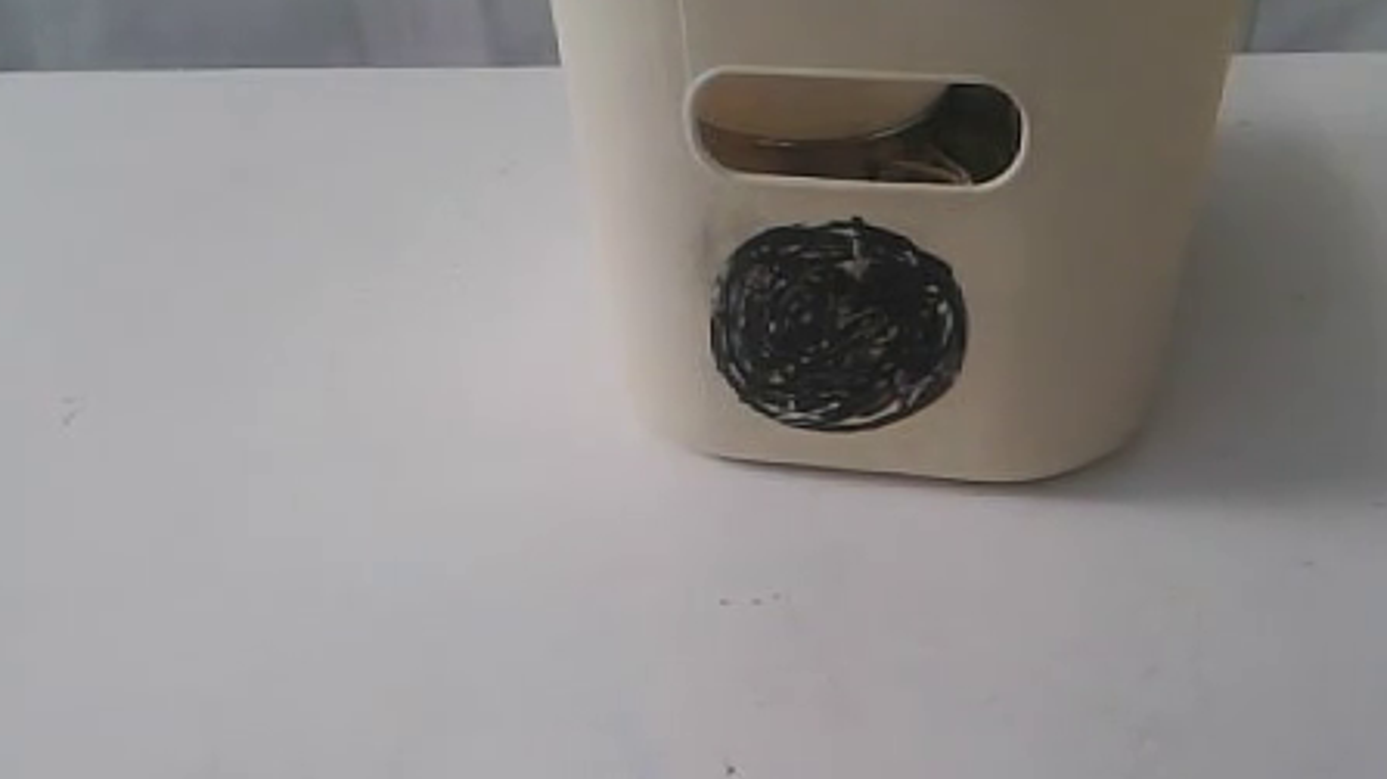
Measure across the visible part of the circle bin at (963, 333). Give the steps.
Actual size: about 15.1 cm
Edge pixels: (588, 186), (1199, 186)
Size in pixels = 1199 - 588 = 611 px
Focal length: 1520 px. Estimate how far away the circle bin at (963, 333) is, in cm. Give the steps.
Depth = focal length * actual size / size in pixels = 1520 * 15.1 / 611 = 37.6 cm
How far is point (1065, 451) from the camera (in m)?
0.412
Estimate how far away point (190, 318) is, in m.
0.521
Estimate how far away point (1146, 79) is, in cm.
33.9
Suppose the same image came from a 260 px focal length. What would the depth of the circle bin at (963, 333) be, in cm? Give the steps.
Depth = focal length * actual size / size in pixels = 260 * 15.1 / 611 = 6.4 cm
